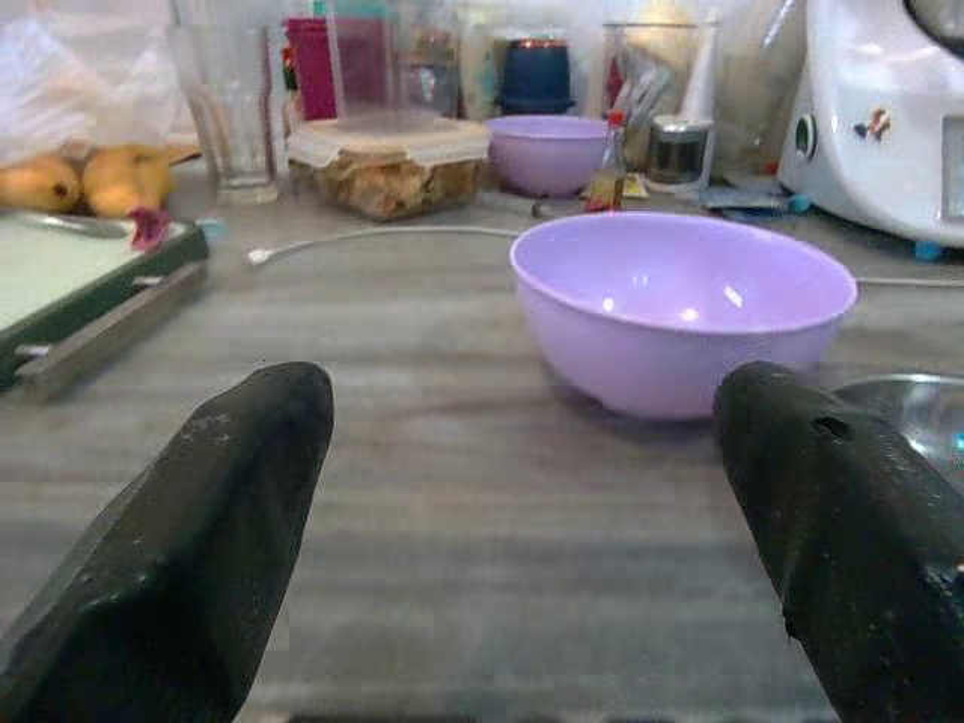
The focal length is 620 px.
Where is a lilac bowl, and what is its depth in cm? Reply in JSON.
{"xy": [680, 309], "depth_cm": 30.4}
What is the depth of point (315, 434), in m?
0.094
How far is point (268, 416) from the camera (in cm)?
7.8
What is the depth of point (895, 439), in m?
0.071
